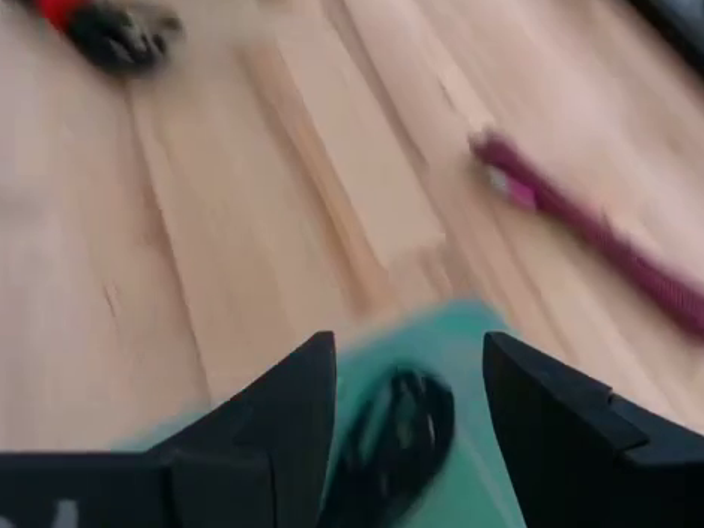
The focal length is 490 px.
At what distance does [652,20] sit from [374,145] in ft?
0.895

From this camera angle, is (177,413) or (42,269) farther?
(42,269)

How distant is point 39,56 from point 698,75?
1.461 ft

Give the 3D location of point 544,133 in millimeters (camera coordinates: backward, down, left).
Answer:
(-301, -83, -123)

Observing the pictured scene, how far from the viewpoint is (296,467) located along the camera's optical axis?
68mm

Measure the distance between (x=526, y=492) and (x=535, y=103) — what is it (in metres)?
0.288

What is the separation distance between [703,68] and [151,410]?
423mm

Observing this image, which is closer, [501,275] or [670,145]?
[501,275]

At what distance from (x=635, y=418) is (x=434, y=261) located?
183mm

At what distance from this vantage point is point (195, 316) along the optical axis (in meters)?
0.219

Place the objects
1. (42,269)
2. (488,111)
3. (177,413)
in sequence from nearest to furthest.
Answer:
(177,413) → (42,269) → (488,111)

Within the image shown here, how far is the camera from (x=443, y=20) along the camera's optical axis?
1.135 feet

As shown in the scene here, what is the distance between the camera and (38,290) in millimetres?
217

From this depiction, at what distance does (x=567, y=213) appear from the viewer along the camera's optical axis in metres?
0.259

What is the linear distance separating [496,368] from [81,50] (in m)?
0.296

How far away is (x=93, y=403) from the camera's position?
0.645ft

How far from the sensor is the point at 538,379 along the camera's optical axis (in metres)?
0.079

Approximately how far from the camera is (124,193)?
24.6cm

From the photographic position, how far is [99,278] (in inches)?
8.76

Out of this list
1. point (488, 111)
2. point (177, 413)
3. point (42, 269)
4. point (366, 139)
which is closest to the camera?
point (177, 413)

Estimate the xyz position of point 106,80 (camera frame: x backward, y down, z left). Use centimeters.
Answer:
(-28.1, -10.5, 14.0)

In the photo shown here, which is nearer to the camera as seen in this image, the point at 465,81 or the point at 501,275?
the point at 501,275

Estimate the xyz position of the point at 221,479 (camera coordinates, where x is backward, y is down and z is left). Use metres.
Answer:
(-0.042, 0.019, 0.011)
